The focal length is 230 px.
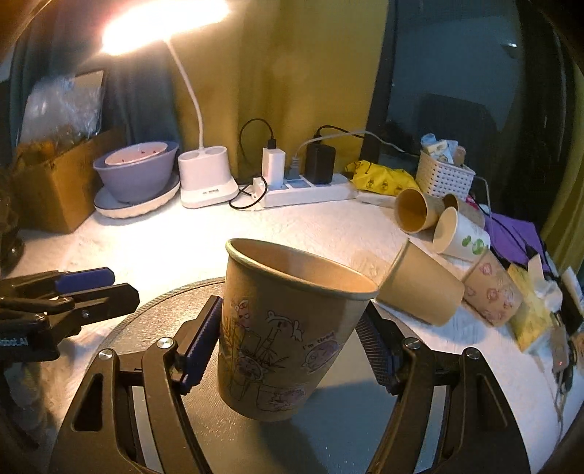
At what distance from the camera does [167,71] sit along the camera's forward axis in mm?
262

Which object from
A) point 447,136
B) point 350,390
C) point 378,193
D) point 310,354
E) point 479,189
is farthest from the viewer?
point 447,136

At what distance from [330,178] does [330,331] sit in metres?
0.35

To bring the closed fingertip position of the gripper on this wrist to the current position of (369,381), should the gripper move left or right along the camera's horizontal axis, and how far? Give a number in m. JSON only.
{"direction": "right", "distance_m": 0.062}

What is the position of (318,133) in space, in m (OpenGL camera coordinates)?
(0.050, 0.183, -0.360)

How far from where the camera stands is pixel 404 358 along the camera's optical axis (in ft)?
0.23

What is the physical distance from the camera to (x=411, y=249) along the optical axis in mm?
186

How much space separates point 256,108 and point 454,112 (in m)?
0.58

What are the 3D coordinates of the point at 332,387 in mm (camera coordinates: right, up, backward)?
(32, -112, -141)

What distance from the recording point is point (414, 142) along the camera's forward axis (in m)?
0.48

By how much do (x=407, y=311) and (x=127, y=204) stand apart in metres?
0.44

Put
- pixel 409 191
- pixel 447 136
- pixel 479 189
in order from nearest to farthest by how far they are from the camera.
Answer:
pixel 409 191, pixel 479 189, pixel 447 136

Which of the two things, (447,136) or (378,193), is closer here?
(378,193)

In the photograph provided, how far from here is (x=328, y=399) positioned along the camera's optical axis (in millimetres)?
133

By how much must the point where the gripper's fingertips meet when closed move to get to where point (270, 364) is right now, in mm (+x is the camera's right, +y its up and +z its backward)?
(-9, -12, 52)

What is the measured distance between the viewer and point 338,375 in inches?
5.87

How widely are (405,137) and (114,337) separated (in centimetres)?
65.4

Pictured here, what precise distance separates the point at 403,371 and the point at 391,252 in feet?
0.81

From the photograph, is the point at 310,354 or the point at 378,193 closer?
the point at 310,354

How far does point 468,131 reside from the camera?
0.50 meters

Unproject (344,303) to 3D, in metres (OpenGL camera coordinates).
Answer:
(0.019, -0.022, -0.074)

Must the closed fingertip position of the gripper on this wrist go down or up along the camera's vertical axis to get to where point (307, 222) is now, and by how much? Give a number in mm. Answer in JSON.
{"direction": "up", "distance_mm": 60}

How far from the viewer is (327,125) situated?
34.7 cm

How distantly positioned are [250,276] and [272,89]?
1.240ft

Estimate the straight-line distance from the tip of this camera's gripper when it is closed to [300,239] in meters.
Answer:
0.17

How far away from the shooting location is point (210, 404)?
0.398 ft

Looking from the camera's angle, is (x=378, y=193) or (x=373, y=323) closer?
(x=373, y=323)
